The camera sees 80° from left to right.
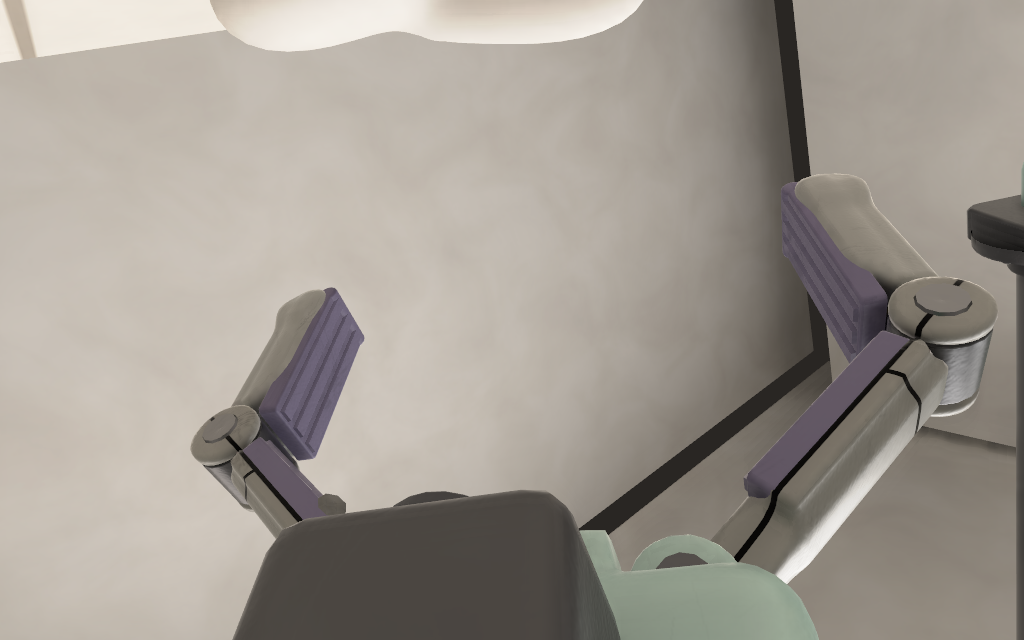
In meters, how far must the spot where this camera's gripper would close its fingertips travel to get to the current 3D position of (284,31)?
0.084

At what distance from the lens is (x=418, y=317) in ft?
6.643

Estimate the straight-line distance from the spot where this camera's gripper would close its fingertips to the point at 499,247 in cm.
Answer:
206.2

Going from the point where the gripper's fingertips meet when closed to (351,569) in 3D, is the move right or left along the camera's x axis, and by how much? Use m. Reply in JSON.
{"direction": "left", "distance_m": 0.018}

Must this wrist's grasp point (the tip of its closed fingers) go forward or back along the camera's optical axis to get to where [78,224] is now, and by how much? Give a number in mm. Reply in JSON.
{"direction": "forward", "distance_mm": 1347}

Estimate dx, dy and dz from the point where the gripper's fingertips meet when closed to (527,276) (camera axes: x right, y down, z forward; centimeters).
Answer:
(4.9, -14.9, 213.2)

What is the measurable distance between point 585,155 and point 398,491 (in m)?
1.407

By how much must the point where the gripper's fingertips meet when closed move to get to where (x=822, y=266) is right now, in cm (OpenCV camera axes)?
(4.2, 0.3, -3.1)

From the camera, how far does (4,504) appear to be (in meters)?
1.456

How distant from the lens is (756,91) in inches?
114.43

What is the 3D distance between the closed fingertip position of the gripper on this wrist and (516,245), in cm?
210.4

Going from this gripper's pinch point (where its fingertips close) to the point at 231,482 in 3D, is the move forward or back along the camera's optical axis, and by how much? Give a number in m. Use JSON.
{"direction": "back", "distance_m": 0.024}

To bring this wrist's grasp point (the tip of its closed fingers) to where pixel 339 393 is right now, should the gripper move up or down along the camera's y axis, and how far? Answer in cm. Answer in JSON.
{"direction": "down", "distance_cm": 2.6}

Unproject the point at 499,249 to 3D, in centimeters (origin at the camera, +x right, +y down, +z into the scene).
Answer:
(-4.4, -25.0, 217.7)

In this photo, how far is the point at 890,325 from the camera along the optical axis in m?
0.084

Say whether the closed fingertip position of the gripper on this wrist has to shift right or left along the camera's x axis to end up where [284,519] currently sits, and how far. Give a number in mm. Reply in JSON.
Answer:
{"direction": "left", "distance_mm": 40}

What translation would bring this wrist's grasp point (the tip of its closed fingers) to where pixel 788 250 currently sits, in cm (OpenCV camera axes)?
(4.5, -0.2, -1.3)

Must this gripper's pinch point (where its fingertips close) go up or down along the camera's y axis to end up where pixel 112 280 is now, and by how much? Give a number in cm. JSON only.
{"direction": "up", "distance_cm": 8.7}

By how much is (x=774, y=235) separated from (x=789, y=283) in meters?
0.301

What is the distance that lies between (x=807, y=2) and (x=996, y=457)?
6.250ft
